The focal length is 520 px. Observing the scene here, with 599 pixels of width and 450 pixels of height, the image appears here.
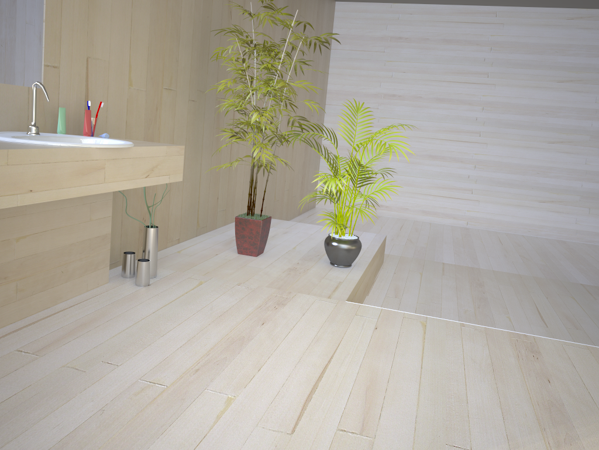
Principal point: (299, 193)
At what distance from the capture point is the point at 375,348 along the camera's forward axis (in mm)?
2248

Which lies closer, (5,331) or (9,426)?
(9,426)

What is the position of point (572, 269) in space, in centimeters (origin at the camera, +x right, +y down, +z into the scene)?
(279, 78, 529)

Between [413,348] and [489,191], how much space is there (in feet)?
17.7

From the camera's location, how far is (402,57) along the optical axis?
24.0 feet

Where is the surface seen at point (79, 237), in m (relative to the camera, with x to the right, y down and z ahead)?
(-1.06, 0.21, 2.50)

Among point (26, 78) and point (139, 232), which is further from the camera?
point (139, 232)

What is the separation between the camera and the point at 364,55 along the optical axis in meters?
7.46

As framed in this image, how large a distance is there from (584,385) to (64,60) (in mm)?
2680

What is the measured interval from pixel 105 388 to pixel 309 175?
18.7ft

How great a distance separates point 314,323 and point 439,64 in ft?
18.5

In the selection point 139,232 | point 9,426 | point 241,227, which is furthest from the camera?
point 241,227

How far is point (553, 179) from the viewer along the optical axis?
6954mm

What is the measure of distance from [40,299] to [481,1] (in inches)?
253

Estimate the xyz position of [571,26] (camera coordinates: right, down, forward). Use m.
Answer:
(3.52, -2.17, 6.72)

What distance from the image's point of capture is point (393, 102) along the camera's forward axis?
7419mm

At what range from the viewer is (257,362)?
6.62 ft

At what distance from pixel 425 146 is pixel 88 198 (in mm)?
5641

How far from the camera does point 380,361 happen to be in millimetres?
2127

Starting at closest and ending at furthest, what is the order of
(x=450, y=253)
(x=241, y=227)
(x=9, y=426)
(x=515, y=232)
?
(x=9, y=426)
(x=241, y=227)
(x=450, y=253)
(x=515, y=232)

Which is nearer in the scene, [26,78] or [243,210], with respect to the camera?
[26,78]

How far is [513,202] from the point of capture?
7.12 m

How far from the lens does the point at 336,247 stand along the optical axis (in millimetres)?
3450
